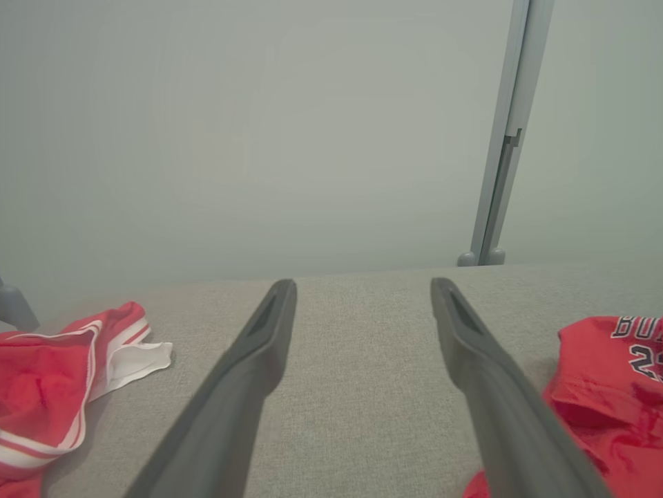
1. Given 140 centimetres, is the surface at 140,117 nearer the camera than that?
Yes.
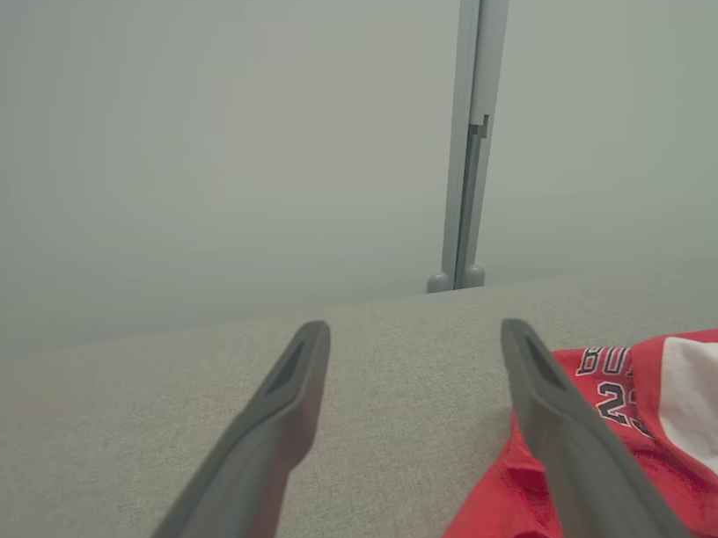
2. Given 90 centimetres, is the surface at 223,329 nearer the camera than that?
Yes.
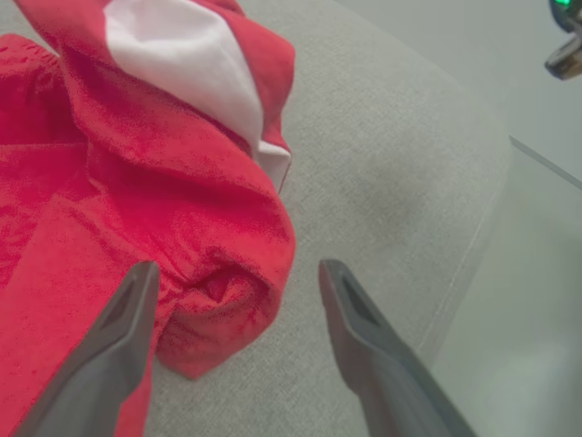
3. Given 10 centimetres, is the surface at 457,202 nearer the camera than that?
No.
